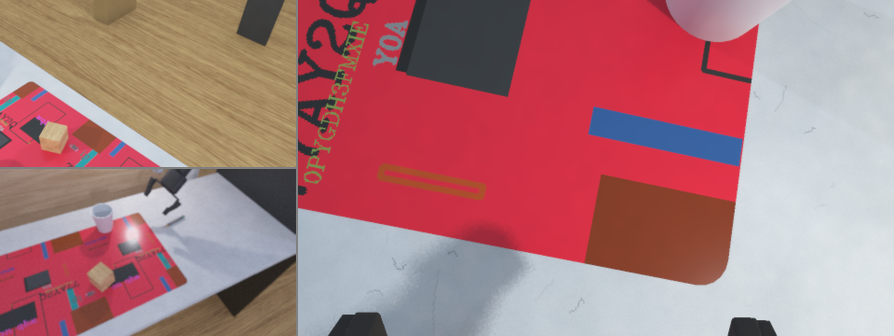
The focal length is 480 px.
Query: depth from camera for the spot at pixel <641, 222>
Result: 23.2 cm
Query: The spot at pixel <622, 316> closer than 10 cm to the lens?
Result: no
Query: Check: the spot at pixel <820, 282> nearer than 30 cm to camera?
Result: yes
Query: How far away from the viewer does the spot at pixel <359, 307> sit?
Result: 21.1 cm
Query: Has the spot at pixel <403, 170> got more than 9.6 cm of space between it and the camera?
Result: yes
Query: Tell me the distance from the viewpoint to the spot at pixel <322, 104>.
Result: 22.5 cm
Query: What's the range from the camera to the spot at pixel <302, 277>?
Result: 21.1 cm
